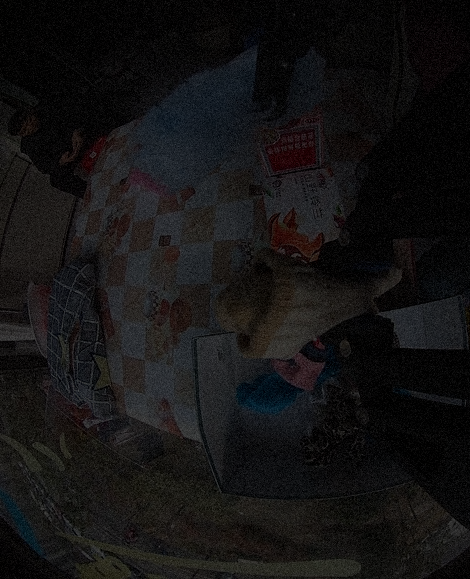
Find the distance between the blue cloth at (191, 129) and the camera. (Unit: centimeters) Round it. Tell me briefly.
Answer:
Its depth is about 7 centimeters.
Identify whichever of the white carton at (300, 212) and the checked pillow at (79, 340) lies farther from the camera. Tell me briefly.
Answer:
The checked pillow, I'd say.
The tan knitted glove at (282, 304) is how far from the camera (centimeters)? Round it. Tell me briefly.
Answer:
About 7 centimeters from the camera.
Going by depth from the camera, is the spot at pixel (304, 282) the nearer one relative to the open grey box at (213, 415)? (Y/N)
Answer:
Y.
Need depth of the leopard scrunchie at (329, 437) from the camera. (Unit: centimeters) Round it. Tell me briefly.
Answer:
Approximately 20 centimeters.
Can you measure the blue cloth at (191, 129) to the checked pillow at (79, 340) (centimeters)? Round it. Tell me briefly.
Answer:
~42 centimeters
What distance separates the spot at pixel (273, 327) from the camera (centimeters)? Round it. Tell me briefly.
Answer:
8 centimeters or so.
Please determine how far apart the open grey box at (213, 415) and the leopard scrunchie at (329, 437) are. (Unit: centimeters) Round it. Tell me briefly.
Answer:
Looks like 14 centimeters.
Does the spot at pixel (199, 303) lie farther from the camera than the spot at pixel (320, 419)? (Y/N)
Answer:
Y.
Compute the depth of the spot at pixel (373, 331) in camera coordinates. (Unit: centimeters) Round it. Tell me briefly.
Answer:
Approximately 7 centimeters.
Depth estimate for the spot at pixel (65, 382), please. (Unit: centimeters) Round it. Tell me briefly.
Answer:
31 centimeters or so.
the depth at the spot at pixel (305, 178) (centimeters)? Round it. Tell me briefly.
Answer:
It's about 23 centimeters away.
